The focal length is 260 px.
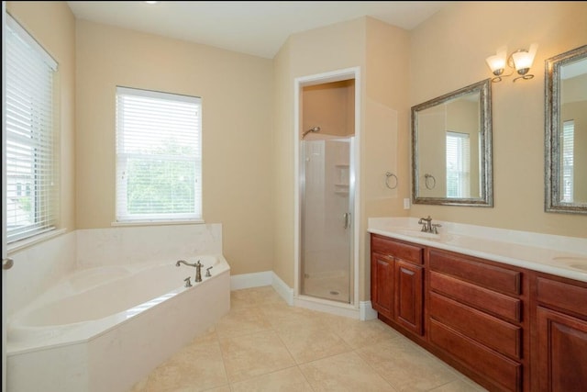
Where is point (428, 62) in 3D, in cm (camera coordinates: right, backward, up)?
(113, -214, 111)

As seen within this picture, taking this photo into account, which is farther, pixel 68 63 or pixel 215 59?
pixel 215 59

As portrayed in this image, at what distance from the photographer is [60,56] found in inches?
58.4

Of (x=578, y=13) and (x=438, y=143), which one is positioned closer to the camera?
(x=578, y=13)

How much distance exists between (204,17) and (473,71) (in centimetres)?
195

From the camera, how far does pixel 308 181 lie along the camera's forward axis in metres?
2.59

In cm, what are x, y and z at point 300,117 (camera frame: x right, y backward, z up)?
(7, -254, 77)

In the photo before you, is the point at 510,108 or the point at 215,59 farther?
the point at 215,59

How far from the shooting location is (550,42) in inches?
57.0

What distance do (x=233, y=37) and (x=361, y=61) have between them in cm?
151

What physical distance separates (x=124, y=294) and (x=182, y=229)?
75cm

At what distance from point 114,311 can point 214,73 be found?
2384mm

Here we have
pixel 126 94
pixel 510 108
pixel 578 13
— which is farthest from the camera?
pixel 126 94

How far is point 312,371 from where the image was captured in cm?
163

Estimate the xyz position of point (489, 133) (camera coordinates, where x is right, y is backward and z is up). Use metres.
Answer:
(1.36, -1.78, 0.43)

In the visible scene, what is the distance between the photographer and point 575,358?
41.7 inches

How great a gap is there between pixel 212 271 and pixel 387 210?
170 cm

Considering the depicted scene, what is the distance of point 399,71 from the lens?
2316 mm

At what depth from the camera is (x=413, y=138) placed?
7.70 feet

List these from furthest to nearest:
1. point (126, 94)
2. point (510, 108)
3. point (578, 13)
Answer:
point (126, 94) > point (510, 108) > point (578, 13)

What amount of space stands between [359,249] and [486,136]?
128 cm

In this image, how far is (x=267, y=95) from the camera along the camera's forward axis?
3.01 meters

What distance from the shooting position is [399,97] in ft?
7.73
